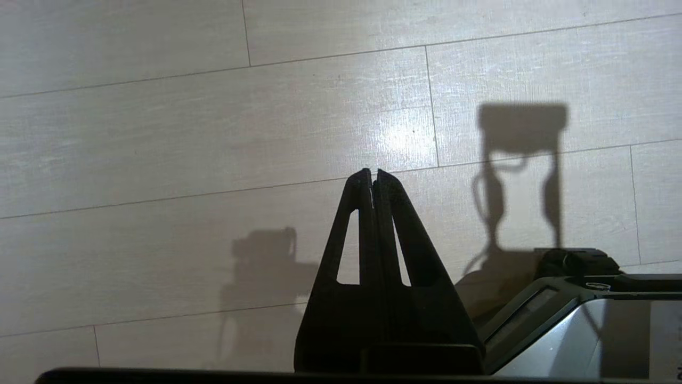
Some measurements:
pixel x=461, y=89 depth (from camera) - 0.558 metres
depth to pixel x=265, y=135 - 0.566 metres
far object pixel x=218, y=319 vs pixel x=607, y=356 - pixel x=218, y=319
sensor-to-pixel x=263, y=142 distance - 0.566 metres
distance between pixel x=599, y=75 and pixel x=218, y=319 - 0.742 metres
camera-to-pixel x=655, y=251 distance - 0.564 metres
